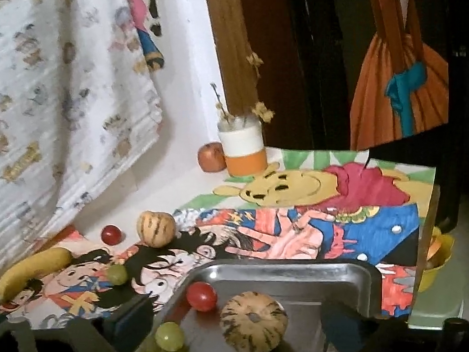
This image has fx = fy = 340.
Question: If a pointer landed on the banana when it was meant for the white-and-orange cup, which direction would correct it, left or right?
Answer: right

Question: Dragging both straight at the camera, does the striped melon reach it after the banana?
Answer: no

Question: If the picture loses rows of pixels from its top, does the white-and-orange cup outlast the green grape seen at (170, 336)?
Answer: no

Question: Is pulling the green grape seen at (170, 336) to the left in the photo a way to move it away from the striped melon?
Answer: yes

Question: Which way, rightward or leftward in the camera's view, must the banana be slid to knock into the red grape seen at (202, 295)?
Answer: rightward

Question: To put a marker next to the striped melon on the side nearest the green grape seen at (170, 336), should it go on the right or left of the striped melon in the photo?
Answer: left

